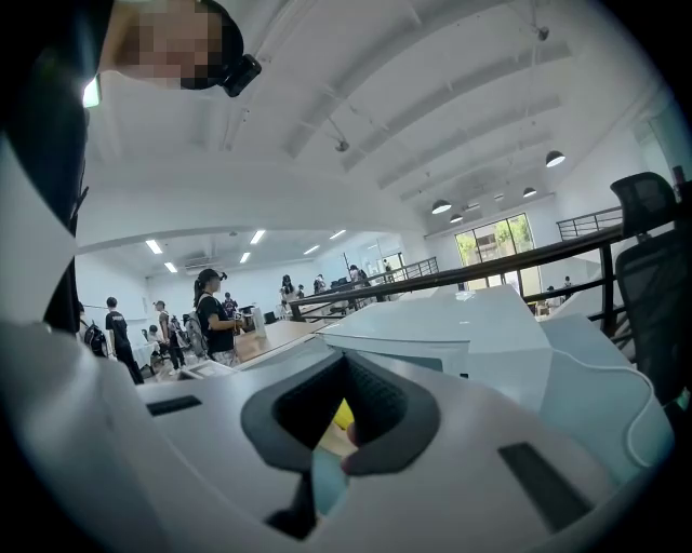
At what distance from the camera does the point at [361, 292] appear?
126.1cm.
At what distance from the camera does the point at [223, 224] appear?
182.4cm.
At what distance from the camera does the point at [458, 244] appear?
548.9cm.
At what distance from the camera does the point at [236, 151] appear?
201.3cm.
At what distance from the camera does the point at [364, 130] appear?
264.4cm.
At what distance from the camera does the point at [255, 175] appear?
224.8cm.
